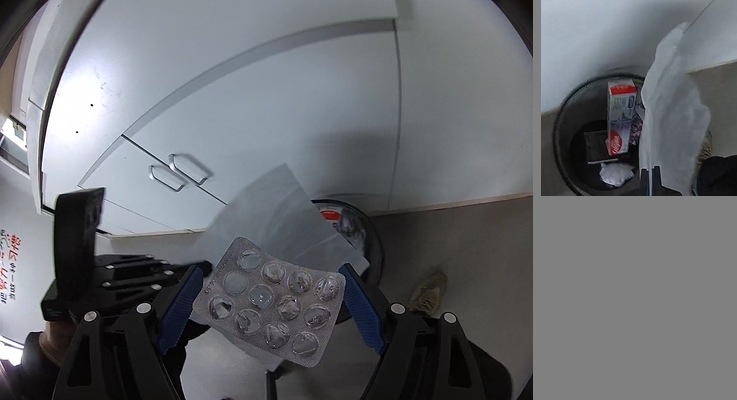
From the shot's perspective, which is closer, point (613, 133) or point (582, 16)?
point (582, 16)

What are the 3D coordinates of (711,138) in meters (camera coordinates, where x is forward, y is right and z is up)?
(0.698, 0.259, -0.144)

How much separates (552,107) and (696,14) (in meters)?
0.40

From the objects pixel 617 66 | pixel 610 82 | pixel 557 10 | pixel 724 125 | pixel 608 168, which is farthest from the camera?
pixel 724 125

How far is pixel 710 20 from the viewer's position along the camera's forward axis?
14.75 inches

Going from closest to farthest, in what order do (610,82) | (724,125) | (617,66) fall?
(610,82) → (617,66) → (724,125)

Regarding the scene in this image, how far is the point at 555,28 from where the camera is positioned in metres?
0.23

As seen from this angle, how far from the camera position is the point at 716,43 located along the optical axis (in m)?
0.54

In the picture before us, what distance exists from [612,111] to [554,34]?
7.47 inches

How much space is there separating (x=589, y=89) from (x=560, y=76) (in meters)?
0.06

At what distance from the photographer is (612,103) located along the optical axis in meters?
0.37

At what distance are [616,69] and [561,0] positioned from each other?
26.6cm

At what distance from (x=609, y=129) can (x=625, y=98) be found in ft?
0.29

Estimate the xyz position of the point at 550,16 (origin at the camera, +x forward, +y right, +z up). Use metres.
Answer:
(0.201, -0.098, 0.092)

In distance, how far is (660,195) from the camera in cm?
9.0

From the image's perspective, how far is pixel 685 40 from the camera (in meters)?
0.44

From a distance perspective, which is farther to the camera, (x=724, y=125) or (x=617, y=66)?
(x=724, y=125)

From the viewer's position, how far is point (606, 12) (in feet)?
0.80

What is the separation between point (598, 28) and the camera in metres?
0.27

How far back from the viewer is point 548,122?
543 millimetres

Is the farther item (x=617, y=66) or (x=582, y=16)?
(x=617, y=66)

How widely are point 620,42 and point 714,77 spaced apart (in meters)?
0.60

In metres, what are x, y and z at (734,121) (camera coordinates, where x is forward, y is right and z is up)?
(0.786, 0.394, -0.091)
